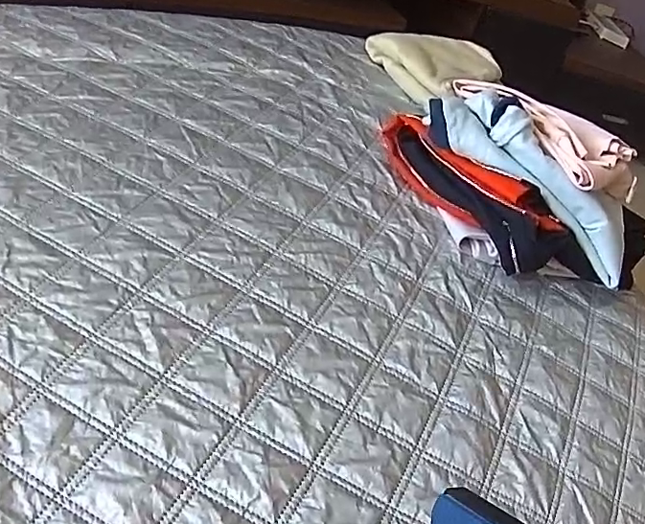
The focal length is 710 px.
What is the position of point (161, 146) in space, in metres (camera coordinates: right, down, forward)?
(-0.124, -0.092, 0.548)

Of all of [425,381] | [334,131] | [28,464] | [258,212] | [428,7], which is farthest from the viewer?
[428,7]

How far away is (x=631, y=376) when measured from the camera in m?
0.53

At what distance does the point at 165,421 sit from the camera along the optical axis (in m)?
0.36

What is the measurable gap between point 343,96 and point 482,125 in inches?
7.86

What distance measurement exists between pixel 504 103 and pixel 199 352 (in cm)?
30.5

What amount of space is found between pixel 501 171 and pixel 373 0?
914 millimetres

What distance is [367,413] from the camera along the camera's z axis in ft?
1.36

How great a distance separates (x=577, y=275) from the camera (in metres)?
0.59

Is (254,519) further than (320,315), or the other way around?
(320,315)

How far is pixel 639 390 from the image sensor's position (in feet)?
1.72

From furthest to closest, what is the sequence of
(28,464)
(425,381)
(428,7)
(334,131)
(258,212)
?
(428,7) → (334,131) → (258,212) → (425,381) → (28,464)

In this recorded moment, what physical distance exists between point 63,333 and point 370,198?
289mm

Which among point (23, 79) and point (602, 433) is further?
point (23, 79)

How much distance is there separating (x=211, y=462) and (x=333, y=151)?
33.9 centimetres

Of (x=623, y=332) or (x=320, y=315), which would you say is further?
(x=623, y=332)

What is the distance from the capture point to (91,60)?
2.020 ft

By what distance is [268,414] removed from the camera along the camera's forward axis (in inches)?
15.35

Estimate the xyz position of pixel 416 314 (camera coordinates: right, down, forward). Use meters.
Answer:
(0.066, 0.036, 0.497)

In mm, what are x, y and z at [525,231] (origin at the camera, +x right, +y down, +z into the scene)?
(154, -25, 529)

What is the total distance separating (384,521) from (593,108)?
1.55 metres

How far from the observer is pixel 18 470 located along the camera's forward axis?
1.022 ft

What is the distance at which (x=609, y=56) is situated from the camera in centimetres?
172.5
